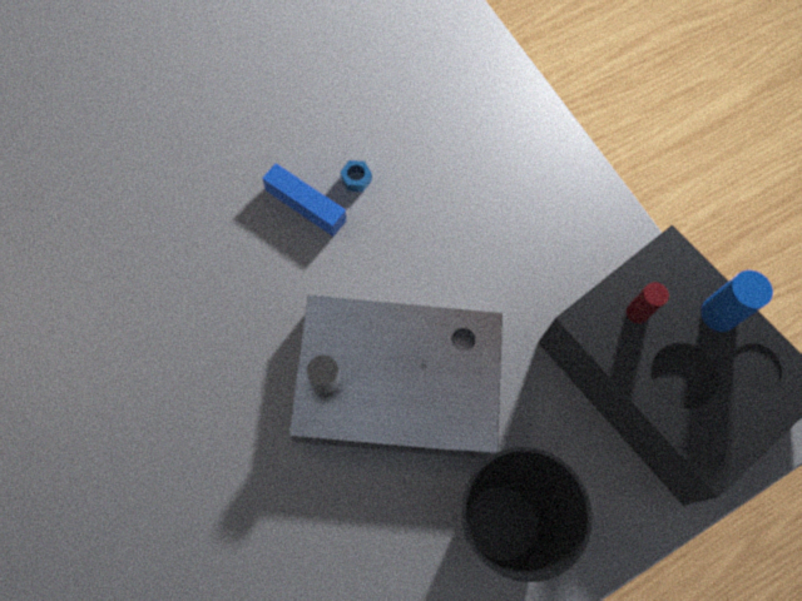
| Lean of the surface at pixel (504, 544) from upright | 90° |
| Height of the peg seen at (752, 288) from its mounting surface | 5.6 cm |
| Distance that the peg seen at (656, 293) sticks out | 4.2 cm |
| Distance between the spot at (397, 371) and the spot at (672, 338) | 21.9 cm |
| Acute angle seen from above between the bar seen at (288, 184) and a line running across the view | 36° |
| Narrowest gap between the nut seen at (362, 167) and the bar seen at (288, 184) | 2.5 cm |
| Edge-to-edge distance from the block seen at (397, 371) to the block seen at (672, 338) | 3.6 cm |
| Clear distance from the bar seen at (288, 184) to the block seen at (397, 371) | 7.0 cm |
